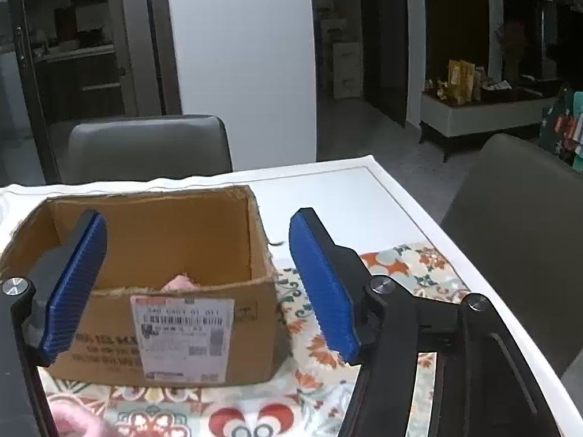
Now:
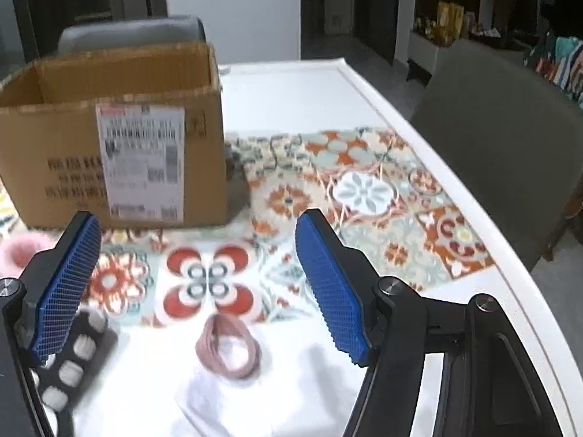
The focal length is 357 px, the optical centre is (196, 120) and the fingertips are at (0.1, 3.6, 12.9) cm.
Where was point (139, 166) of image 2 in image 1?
[180, 344]
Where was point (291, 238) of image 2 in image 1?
[336, 388]
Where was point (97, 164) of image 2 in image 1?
[131, 342]
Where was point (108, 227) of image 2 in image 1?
[141, 386]
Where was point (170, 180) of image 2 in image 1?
[213, 354]
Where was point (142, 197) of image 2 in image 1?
[181, 367]
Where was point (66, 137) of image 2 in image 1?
[96, 317]
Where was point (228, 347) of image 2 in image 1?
out of view
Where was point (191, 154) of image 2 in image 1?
[239, 333]
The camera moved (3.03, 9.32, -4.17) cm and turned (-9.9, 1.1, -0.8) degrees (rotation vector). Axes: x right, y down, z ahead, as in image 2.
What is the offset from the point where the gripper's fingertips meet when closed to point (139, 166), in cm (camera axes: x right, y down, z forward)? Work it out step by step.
Match in image 1: (180, 344)
Lens distortion: too large to triangulate
Depth ≈ 31.2 cm
Right of the camera = (x - centre x) · depth / focal length = (139 - 196) · 31.2 / 357 = -5.0 cm
Down from the camera = (y - centre y) · depth / focal length = (166 - 120) · 31.2 / 357 = 4.0 cm
From the fingertips = (right, down, depth) - fingertips = (-5.0, 4.0, 31.2) - (0.1, 3.6, 12.9) = (-5.1, 0.4, 18.3) cm
Between the fingers? no
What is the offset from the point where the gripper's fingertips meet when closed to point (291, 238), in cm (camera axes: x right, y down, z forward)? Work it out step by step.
Match in image 1: (336, 388)
Lens distortion: too large to triangulate
Depth ≈ 32.6 cm
Right of the camera ≈ 9.3 cm
Down from the camera ≈ 11.5 cm
From the fingertips = (right, down, depth) - fingertips = (9.3, 11.5, 32.6) - (0.1, 3.6, 12.9) = (9.2, 7.9, 19.7) cm
Between the fingers? no
